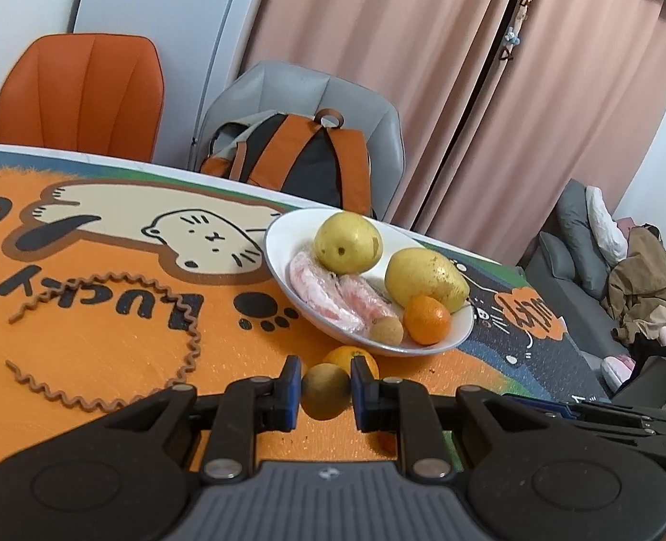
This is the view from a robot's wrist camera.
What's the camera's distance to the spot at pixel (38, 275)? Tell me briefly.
0.217 meters.
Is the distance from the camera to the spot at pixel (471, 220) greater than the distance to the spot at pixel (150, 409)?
yes
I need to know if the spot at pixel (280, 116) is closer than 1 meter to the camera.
yes
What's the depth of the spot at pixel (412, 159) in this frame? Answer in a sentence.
I'd say 1.558 meters.
